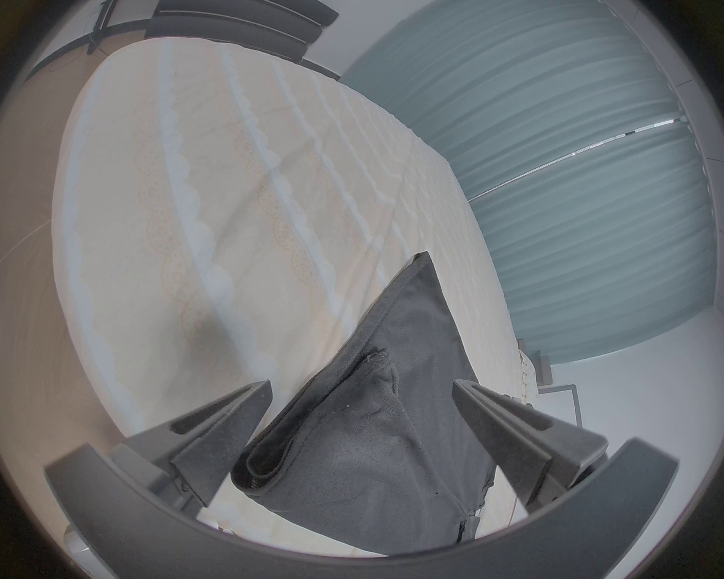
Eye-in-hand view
**Question:** What's the distance from my viewpoint to point <242, 276> in cm? Number only.
**Answer:** 11

**Question:** What's the distance from my viewpoint to point <293, 398> in cm? Number only.
**Answer:** 11

**Question:** What's the distance from my viewpoint to point <495, 337> in cm? Number only.
**Answer:** 59

